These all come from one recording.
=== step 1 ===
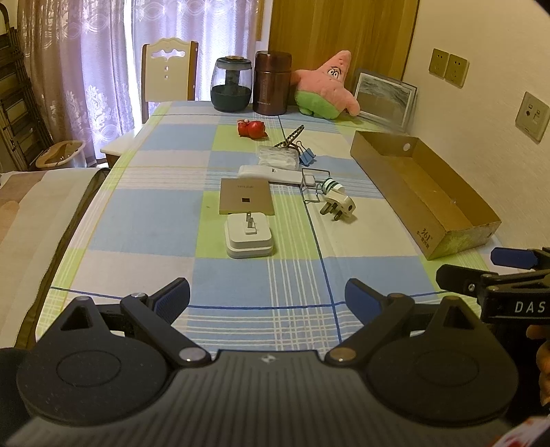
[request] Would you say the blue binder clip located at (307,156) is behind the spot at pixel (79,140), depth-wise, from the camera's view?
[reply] no
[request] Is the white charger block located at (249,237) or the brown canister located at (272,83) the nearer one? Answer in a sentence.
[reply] That would be the white charger block.
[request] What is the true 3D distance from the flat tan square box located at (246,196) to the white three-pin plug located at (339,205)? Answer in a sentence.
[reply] My estimate is 15.2 cm.
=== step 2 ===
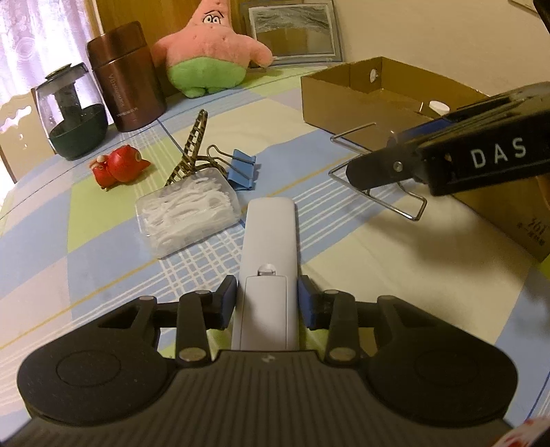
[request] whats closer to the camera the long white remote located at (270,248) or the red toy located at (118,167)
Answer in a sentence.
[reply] That would be the long white remote.
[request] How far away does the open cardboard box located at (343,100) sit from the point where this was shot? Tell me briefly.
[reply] Depth: 24.5 cm.
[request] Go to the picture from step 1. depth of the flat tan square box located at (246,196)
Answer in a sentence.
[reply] The camera is 42.6 cm from the flat tan square box located at (246,196).
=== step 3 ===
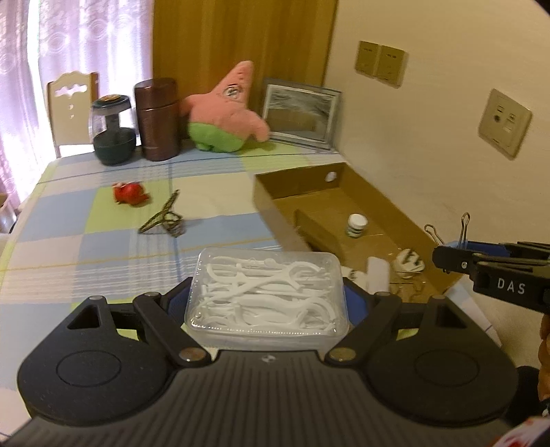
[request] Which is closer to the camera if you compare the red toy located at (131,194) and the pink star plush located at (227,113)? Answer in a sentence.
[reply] The red toy sits closer.
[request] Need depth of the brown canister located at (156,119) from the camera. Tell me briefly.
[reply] About 52.5 cm.
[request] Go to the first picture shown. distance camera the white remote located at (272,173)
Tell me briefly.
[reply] Estimated at 47.5 cm.
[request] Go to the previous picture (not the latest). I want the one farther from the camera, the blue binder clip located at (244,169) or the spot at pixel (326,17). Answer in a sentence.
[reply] I think the spot at pixel (326,17).
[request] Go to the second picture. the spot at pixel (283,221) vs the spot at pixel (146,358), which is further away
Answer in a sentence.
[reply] The farther one is the spot at pixel (283,221).
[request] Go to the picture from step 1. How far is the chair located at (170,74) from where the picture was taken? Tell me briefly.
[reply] Close to 119.1 cm.
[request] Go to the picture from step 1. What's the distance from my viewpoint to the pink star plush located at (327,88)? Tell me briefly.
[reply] Approximately 66.6 cm.
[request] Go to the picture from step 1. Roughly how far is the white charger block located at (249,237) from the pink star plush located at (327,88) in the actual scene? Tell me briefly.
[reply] Roughly 55.9 cm in a straight line.
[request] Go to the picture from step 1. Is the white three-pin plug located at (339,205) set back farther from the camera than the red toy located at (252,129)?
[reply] no
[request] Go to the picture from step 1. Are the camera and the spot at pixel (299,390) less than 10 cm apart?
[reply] yes
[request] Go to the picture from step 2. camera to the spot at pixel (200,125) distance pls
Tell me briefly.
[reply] 22.7 cm or so.
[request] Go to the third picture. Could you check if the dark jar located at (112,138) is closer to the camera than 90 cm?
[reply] yes
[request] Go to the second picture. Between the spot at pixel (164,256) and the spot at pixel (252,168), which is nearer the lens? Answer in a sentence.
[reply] It's the spot at pixel (164,256).
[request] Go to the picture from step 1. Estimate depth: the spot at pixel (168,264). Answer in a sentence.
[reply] It's 31.8 cm away.
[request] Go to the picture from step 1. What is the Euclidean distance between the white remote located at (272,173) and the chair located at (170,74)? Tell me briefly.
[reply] 114.9 cm
